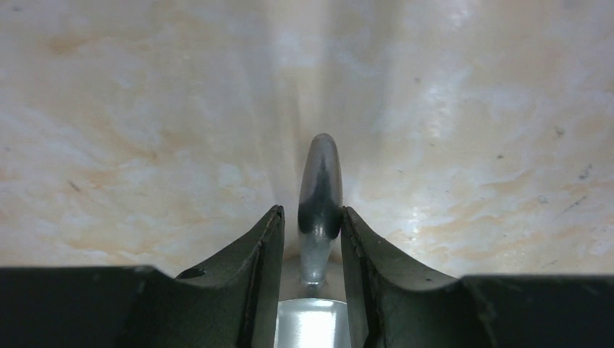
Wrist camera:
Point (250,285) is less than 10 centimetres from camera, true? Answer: yes
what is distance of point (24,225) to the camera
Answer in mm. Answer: approx. 196 millimetres
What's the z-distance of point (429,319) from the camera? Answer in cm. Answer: approx. 4.7 centimetres
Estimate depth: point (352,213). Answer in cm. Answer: approx. 13.6 centimetres
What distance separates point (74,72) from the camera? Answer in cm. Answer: approx. 14.0 centimetres
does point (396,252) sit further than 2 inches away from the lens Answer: yes
